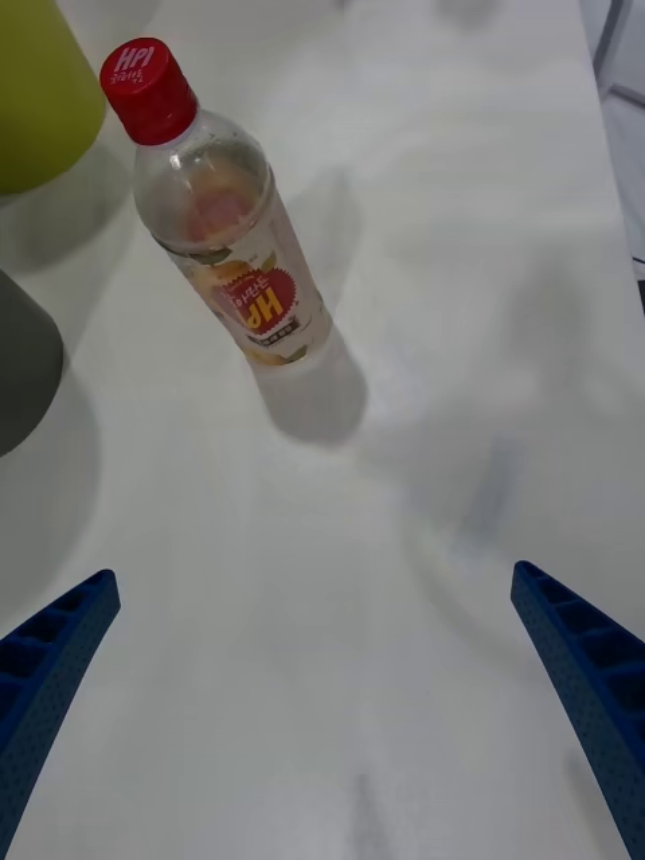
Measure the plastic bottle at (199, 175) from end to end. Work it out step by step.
Actual span ~ 19.7 cm
Opposite edges: (145, 38), (274, 366)
Span in pixels = sqrt((274 - 145)**2 + (366 - 38)**2) = 352 px
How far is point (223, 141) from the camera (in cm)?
22.9
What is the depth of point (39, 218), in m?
0.480
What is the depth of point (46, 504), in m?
0.390
